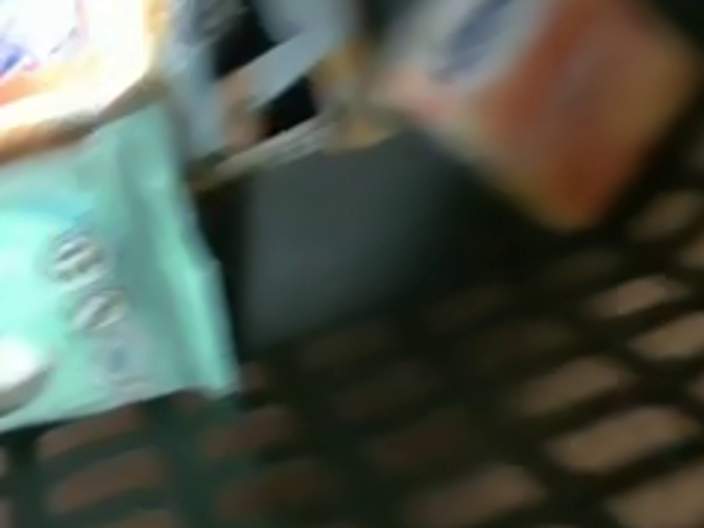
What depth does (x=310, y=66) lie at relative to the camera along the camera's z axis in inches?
9.44

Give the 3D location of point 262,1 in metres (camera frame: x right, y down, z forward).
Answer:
(-0.021, -0.060, 0.224)

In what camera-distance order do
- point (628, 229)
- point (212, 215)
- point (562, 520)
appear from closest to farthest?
point (562, 520)
point (212, 215)
point (628, 229)

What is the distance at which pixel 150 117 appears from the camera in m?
0.211

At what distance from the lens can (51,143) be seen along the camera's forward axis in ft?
0.696

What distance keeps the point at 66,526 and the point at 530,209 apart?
0.483 ft

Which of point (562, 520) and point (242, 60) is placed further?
point (242, 60)

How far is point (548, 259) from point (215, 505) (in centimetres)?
12.4

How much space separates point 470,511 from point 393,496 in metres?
0.018

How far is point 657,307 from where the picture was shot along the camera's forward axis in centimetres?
25.8

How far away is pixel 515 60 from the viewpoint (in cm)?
25.1

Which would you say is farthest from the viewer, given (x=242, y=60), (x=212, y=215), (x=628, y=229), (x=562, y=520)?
(x=628, y=229)

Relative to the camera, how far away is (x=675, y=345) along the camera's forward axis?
0.244 metres

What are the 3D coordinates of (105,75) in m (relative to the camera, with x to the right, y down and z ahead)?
(-0.055, -0.041, 0.211)

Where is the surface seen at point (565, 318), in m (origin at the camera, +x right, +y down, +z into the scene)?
(0.056, 0.015, 0.264)

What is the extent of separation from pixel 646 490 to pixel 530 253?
3.75 inches

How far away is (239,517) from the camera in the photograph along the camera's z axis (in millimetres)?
216

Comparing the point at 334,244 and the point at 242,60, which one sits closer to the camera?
the point at 242,60

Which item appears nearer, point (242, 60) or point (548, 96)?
point (242, 60)

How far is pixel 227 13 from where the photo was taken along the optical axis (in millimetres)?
220

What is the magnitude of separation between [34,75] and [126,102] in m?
0.021

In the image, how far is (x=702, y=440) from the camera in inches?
8.47

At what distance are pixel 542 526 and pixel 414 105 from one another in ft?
0.375
